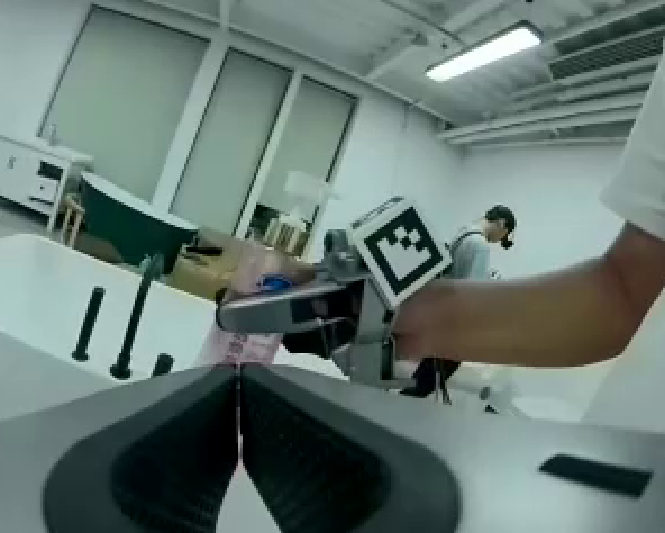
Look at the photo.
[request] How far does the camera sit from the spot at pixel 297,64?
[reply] 132.9 inches or so.
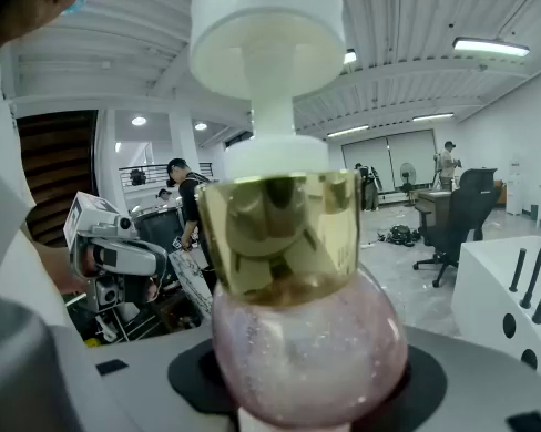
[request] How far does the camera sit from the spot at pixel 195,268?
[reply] 60.1 inches or so.
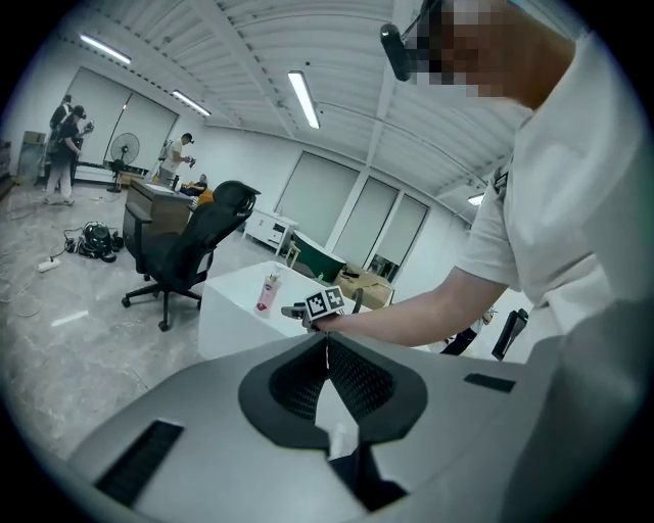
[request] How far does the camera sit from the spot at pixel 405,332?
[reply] 11.6 inches or so.
